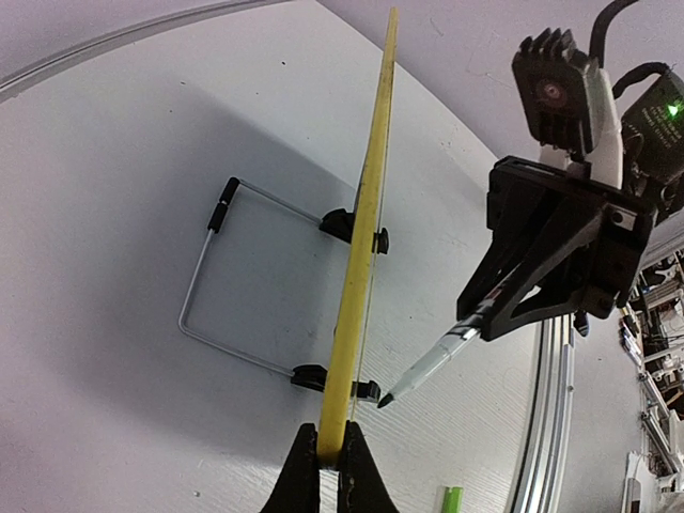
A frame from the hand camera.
How far from the camera would you say the point at (156, 129) is? I need it in cm.
The depth is 32.0 cm.
Quick one: the point at (399, 355) nearer the lens than the point at (222, 79)? (yes/no)
yes
What depth would a depth sensor at the camera report for the point at (285, 375)? I need it in cm.
27.8 cm from the camera.
Is the point at (533, 481) farther from the camera than the point at (538, 105), or is it the other way around?
The point at (533, 481) is further away.
i need the depth for the point at (249, 250)
I need it in cm.
I'd say 31.4 cm.
I need the actual distance from the point at (285, 375) to the point at (222, 79), not the on-screen one. I need it in cm.
~34.6 cm
